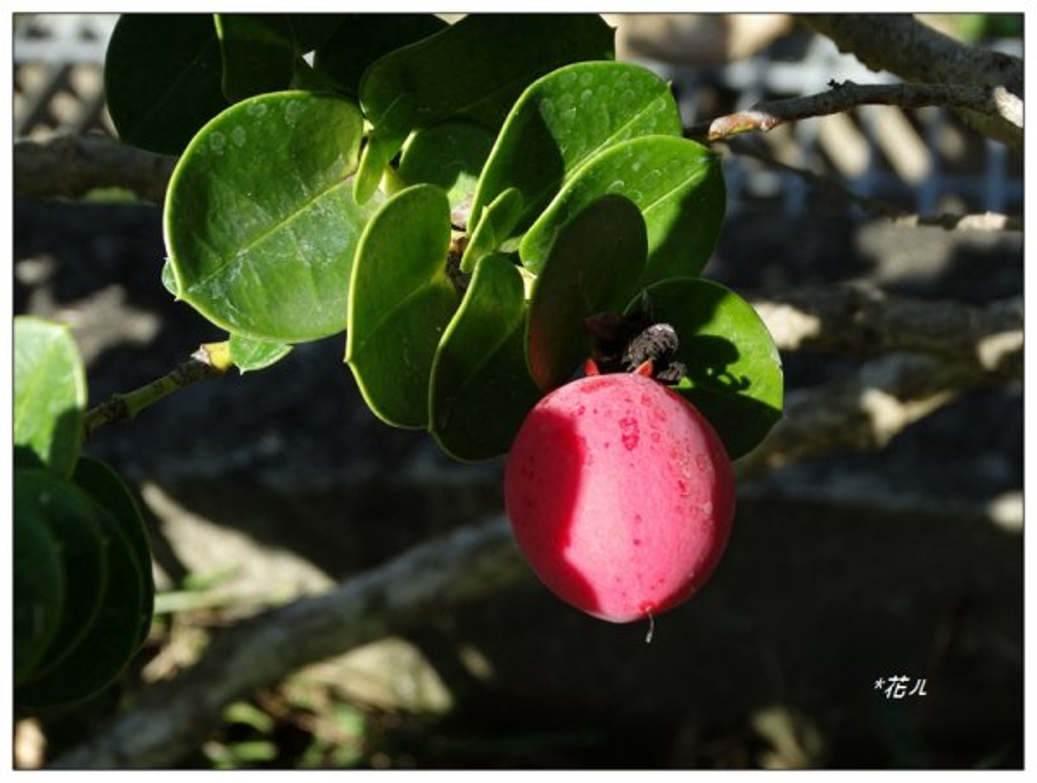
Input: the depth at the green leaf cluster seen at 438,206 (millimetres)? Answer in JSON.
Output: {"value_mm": 314}
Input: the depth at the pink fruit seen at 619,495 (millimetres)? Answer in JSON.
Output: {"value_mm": 318}
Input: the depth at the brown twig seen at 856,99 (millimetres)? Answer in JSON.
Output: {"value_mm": 354}
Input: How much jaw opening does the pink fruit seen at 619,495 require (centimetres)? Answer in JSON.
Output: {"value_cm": 3.2}
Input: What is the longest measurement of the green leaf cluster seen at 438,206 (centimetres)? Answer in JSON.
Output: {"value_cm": 9.8}
